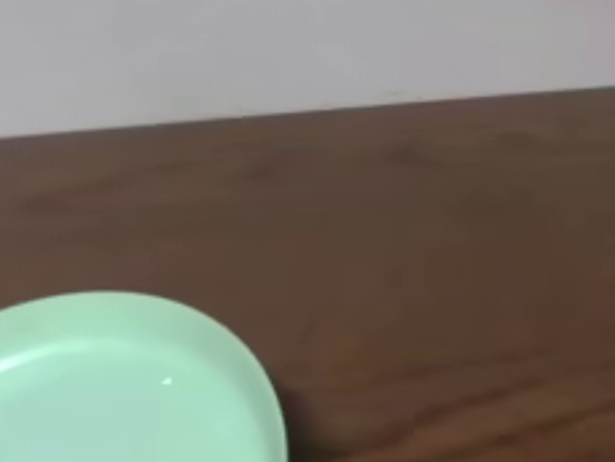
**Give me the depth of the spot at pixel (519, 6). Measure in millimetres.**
589

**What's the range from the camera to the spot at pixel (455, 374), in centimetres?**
37.0

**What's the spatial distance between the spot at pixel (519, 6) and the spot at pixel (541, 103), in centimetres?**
6.9

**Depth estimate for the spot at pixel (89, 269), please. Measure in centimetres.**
46.0

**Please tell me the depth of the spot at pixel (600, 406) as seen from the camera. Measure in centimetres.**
34.8

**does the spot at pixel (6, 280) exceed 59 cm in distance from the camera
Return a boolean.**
false

